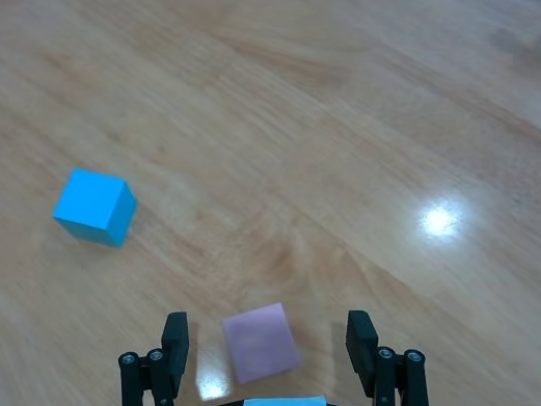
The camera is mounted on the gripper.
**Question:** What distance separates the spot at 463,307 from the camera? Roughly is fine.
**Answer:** roughly 9 inches

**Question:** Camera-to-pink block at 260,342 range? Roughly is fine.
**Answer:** roughly 7 inches

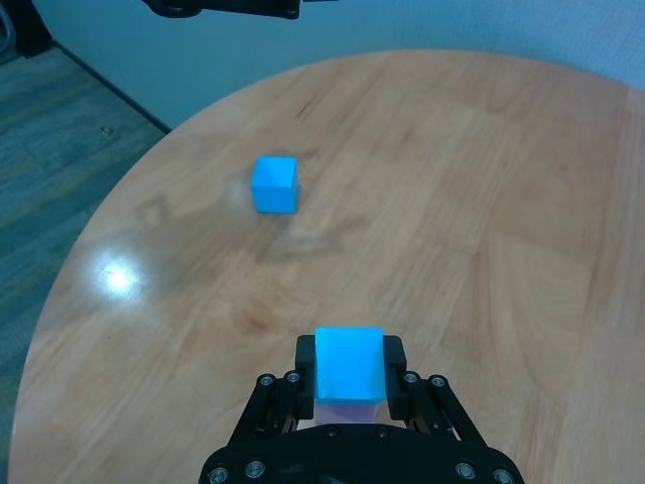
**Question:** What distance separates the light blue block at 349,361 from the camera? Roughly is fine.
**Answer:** roughly 6 inches

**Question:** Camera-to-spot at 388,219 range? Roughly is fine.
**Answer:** roughly 12 inches

